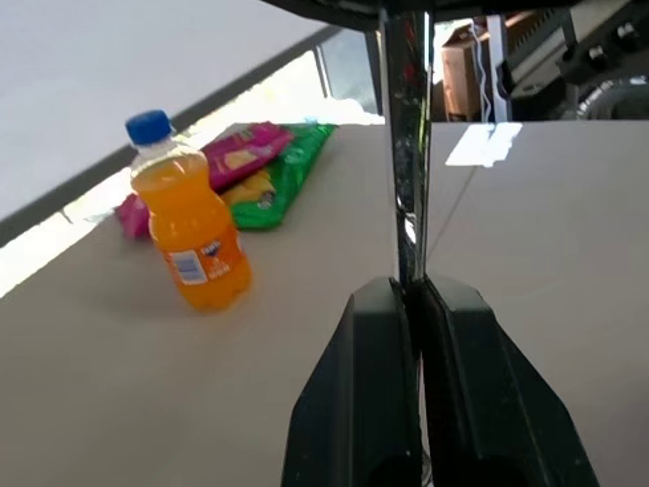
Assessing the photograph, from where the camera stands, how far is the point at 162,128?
37.1 cm

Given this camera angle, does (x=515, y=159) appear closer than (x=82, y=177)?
Yes

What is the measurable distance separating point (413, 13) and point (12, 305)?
545 millimetres

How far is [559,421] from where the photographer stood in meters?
0.061

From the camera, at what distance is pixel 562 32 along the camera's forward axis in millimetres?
93

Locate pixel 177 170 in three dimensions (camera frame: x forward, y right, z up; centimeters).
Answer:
(38.2, -10.5, 5.2)

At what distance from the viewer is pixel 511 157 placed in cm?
54.2

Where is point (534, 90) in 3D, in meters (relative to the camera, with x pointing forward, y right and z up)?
(0.114, 0.047, 0.034)

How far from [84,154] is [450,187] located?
20.74 inches

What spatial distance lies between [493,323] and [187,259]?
1.161 feet

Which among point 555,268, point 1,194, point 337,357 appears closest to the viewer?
point 337,357

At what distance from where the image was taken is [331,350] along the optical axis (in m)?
0.076

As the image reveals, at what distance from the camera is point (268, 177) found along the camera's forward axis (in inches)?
21.89

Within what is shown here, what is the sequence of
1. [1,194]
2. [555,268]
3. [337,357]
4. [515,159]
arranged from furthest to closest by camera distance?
[1,194]
[515,159]
[555,268]
[337,357]

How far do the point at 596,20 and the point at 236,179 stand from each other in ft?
1.625

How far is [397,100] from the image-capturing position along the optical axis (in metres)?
0.081

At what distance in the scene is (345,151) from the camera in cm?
64.5

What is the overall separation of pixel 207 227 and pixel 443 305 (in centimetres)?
33.9

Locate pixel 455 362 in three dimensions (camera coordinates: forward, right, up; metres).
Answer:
(0.067, 0.017, -0.016)

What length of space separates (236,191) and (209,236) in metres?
0.160

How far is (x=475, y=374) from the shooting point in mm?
65

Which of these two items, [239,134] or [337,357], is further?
[239,134]

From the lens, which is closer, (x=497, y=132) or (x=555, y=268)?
(x=555, y=268)
